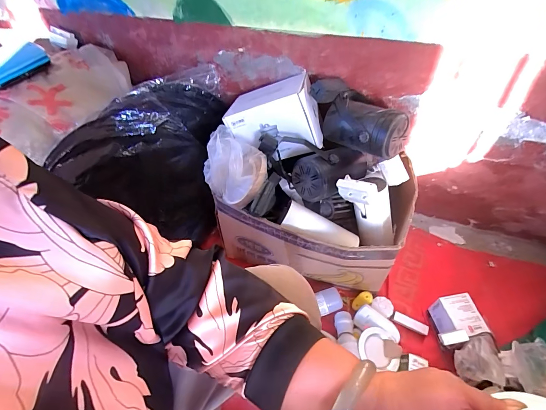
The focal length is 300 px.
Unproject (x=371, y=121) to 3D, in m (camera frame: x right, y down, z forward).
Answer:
(0.200, -0.168, 0.613)

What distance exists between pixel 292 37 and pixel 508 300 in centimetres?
83.1

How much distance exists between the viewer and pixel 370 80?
0.67 m

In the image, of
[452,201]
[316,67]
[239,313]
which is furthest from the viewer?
[452,201]

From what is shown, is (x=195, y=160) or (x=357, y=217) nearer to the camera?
(x=357, y=217)

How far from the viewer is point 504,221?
0.85m

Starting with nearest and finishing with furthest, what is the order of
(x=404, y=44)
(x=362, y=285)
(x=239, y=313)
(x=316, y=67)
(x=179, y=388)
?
(x=239, y=313) < (x=179, y=388) < (x=404, y=44) < (x=316, y=67) < (x=362, y=285)

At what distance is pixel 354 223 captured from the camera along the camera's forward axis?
2.426ft

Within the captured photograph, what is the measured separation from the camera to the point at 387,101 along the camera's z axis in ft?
2.26

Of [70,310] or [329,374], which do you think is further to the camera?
[329,374]

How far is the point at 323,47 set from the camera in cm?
64.4

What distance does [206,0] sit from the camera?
729mm

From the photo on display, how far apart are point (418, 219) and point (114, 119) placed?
2.960 ft

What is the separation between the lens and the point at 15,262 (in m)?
0.16

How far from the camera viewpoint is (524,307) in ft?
2.46

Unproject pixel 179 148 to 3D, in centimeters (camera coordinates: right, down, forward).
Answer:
(-24.7, -15.0, 80.4)

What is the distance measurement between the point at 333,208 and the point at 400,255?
31.2 cm

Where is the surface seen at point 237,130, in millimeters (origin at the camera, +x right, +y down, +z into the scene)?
(-85, -178, 726)

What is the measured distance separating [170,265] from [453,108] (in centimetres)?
67.4

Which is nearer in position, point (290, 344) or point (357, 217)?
point (290, 344)

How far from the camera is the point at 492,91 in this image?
1.972 feet

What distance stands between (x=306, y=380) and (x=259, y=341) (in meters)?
0.05

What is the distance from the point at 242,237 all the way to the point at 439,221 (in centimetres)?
60.8
